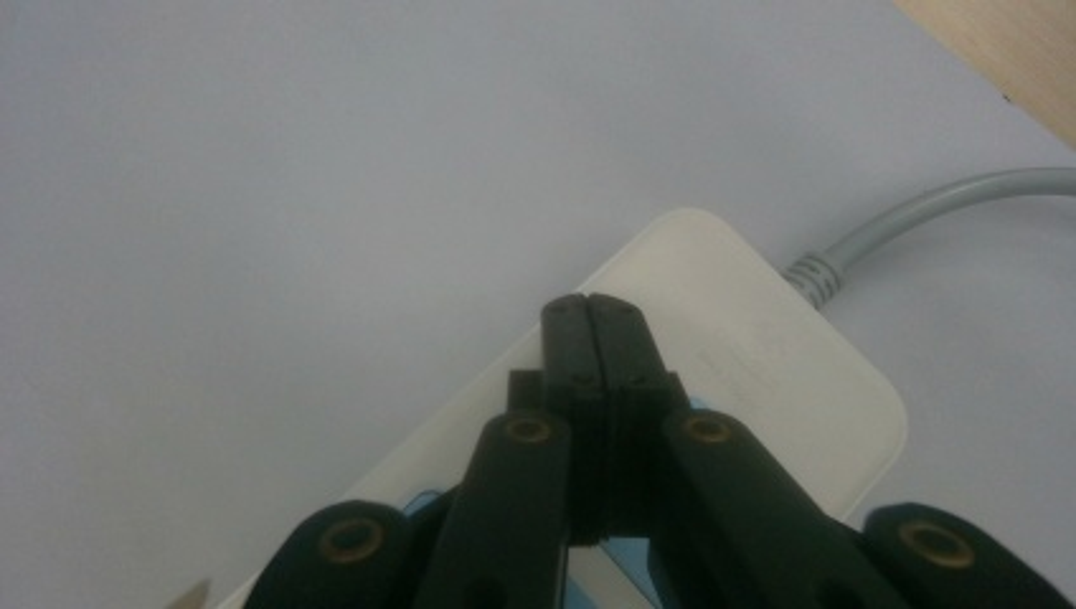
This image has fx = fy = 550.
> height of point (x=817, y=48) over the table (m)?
0.000 m
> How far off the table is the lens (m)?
0.144 m
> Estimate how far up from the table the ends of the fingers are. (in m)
0.034 m
